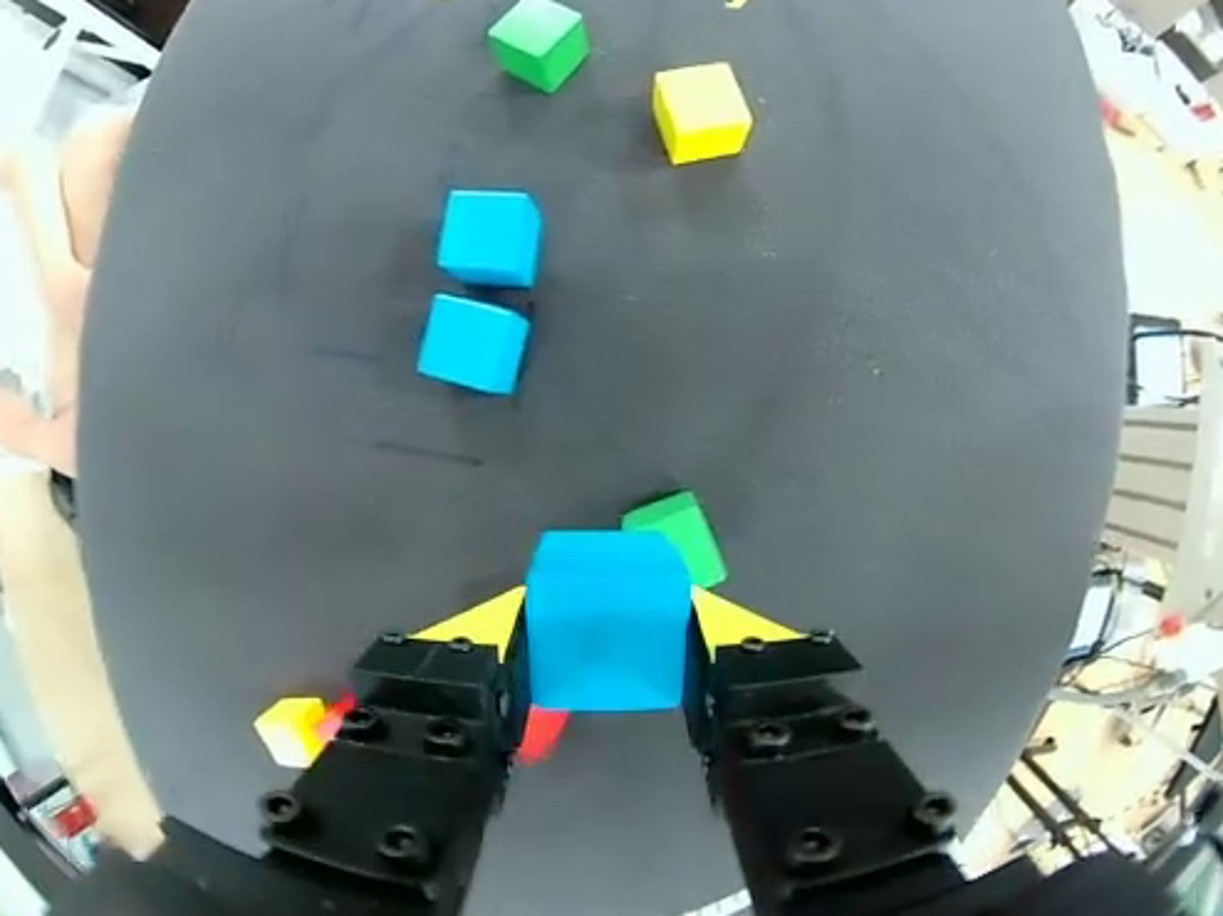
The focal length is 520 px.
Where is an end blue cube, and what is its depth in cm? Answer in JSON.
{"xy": [474, 342], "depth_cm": 18.1}
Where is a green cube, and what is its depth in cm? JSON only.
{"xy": [540, 38], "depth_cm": 17.8}
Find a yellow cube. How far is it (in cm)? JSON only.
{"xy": [699, 107], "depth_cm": 17.4}
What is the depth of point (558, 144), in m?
0.208
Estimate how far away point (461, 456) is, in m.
0.211
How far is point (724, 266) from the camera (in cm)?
20.4
